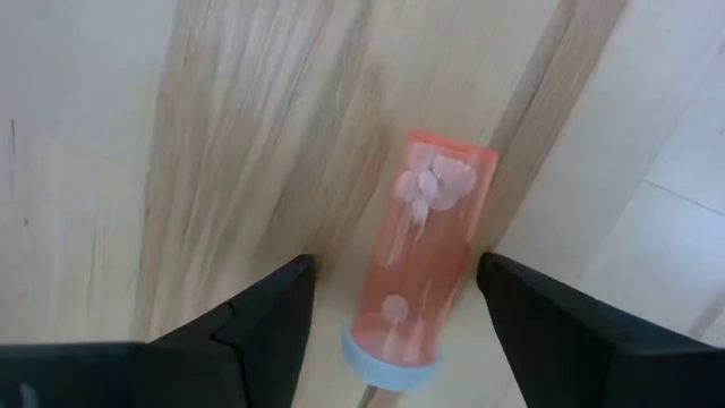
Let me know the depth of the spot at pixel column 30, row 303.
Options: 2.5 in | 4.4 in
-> 4.4 in
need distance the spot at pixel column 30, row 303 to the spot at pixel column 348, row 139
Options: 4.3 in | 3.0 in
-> 4.3 in
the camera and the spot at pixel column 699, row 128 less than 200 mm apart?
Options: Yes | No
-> Yes
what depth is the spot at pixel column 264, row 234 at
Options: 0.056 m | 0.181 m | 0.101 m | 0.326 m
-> 0.101 m
